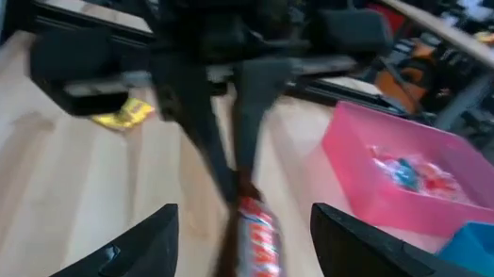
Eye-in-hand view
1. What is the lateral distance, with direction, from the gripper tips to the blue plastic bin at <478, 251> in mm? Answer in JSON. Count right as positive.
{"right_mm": 237}
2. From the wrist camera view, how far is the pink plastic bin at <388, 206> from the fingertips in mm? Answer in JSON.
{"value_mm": 306}
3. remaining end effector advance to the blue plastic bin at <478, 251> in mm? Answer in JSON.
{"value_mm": 155}
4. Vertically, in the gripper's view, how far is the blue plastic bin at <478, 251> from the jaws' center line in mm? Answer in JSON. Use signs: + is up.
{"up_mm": -125}
